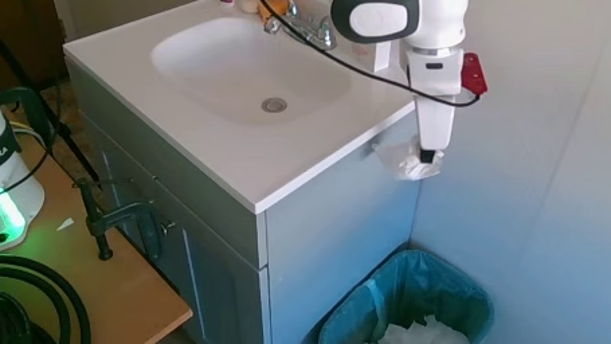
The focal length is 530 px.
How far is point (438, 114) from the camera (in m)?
0.666
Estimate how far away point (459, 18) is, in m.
0.664
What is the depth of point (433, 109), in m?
0.665
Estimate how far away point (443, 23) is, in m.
0.657
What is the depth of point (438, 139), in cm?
68.1
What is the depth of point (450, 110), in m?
0.663
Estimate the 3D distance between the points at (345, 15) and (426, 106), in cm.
15.3
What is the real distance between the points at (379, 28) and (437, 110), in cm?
12.7
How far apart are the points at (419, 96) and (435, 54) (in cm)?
5.8
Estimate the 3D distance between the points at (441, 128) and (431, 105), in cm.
3.3
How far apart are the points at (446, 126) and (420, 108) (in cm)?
4.1
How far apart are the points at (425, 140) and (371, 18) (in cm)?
17.4
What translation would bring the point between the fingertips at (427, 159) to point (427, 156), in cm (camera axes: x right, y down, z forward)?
-0.3, -0.6, -1.5
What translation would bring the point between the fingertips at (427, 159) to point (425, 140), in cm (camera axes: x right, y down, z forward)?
-3.1, -3.8, -14.4
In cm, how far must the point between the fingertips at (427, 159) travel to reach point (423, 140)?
15.2
